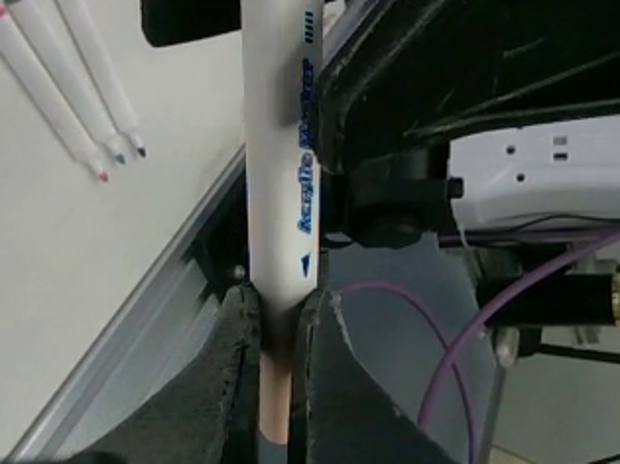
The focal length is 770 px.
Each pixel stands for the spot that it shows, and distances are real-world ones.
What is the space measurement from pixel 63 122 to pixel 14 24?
5.6cm

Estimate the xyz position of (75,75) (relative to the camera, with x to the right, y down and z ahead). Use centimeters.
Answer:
(-12.3, -8.3, 40.3)

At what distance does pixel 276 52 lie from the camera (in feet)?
0.34

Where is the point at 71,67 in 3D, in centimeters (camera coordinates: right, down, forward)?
(-12.4, -8.6, 40.0)

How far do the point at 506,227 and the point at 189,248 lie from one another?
201mm

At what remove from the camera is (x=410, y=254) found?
0.80 m

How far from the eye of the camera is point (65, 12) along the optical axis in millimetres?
408

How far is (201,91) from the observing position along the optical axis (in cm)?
51.5

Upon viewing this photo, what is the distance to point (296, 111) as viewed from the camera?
0.11 m

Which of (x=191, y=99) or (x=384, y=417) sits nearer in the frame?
(x=384, y=417)

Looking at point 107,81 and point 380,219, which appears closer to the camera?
point 107,81

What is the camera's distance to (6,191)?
374mm

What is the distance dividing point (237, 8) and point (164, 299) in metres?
0.35

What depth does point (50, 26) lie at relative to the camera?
1.315ft

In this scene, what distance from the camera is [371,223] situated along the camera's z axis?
0.48 metres

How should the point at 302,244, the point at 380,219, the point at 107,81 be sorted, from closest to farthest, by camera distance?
1. the point at 302,244
2. the point at 107,81
3. the point at 380,219

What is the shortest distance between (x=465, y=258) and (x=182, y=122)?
21.61 inches

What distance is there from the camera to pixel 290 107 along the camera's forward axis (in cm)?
10.9

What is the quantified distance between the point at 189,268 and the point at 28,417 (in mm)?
142

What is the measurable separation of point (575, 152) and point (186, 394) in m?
0.41

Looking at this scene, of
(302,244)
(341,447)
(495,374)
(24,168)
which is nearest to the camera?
(341,447)

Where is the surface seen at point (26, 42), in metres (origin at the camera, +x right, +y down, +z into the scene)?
(-0.139, -0.093, 0.374)

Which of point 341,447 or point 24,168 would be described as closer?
point 341,447
